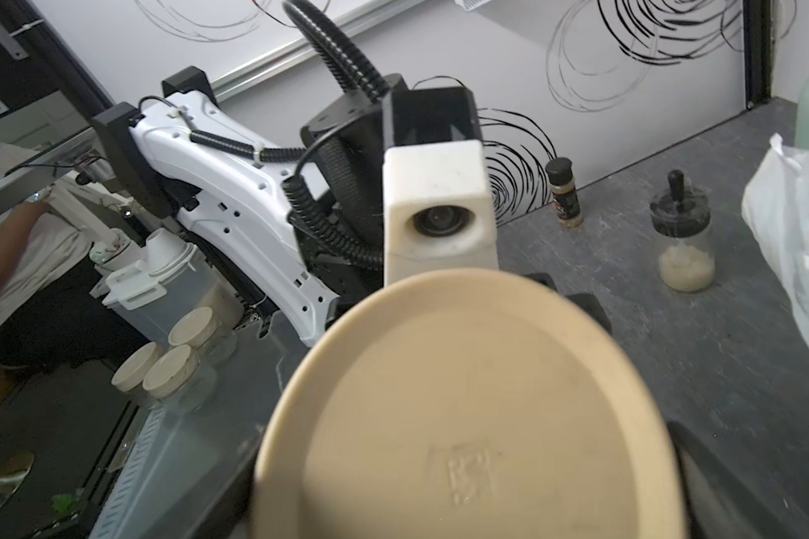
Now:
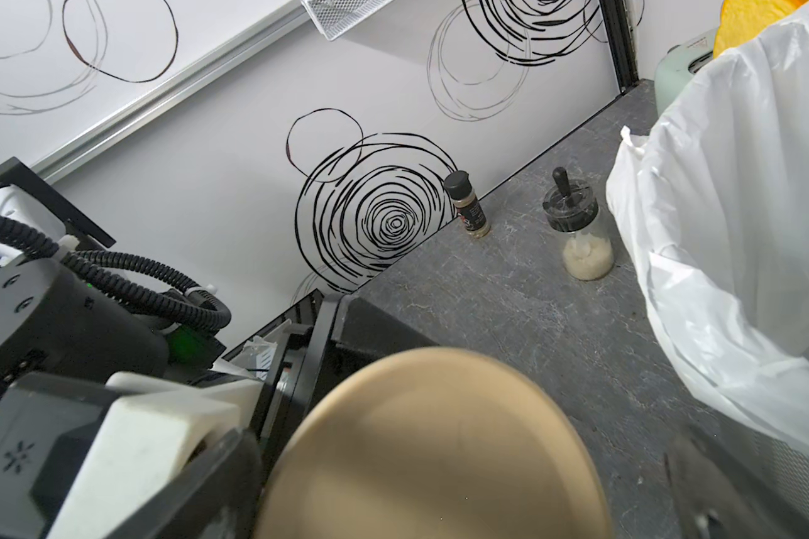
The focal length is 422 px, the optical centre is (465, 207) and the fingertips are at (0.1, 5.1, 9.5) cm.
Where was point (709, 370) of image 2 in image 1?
out of view
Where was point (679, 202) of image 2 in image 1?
out of view
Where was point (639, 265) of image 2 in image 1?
[784, 269]
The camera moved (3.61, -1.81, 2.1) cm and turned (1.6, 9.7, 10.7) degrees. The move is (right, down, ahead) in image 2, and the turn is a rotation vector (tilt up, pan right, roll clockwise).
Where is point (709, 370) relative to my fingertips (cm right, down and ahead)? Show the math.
Match in image 1: out of view, so can't triangulate
Estimated depth ≈ 14.3 cm
Right of the camera ≈ 8.3 cm
Down from the camera ≈ 5.2 cm
From the fingertips = (right, down, depth) - fingertips = (8.3, 5.2, 14.3) - (0.1, 5.1, 9.5) = (8.2, 0.1, 4.8) cm
Would closing now pinch that exact spot? no
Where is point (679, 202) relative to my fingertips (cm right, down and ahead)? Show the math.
Match in image 1: out of view, so can't triangulate
Estimated depth ≈ 21.5 cm
Right of the camera = (x - centre x) * depth / focal length = (679 - 465) * 21.5 / 422 = 10.9 cm
Down from the camera = (y - centre y) * depth / focal length = (202 - 207) * 21.5 / 422 = -0.3 cm
From the fingertips = (right, down, depth) - fingertips = (10.9, -0.3, 21.5) - (0.1, 5.1, 9.5) = (10.8, -5.4, 12.0) cm
Would closing now pinch that exact spot? no
